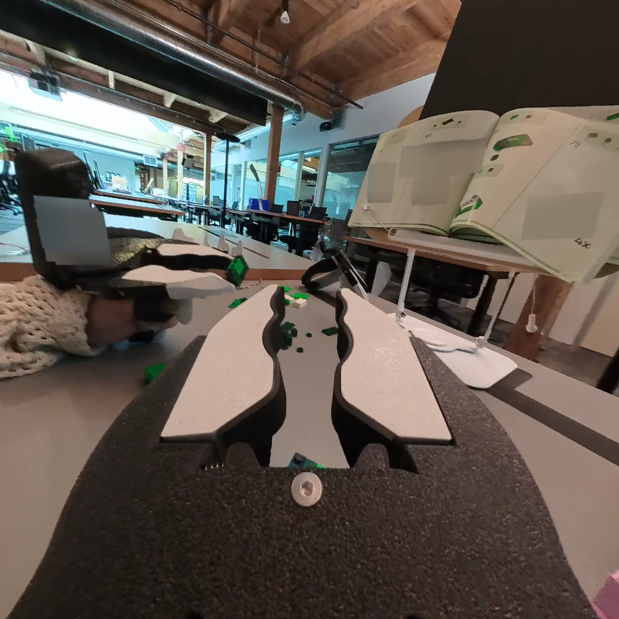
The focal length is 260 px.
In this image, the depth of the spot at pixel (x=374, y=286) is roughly 2.7 m.
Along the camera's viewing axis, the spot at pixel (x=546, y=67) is 0.3 m out.
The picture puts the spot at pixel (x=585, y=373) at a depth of 2.1 m.
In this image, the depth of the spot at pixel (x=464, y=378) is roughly 0.3 m.
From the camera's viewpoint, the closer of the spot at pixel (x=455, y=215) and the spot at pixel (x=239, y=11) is the spot at pixel (x=455, y=215).
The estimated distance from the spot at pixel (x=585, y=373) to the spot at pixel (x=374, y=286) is 1.9 m.
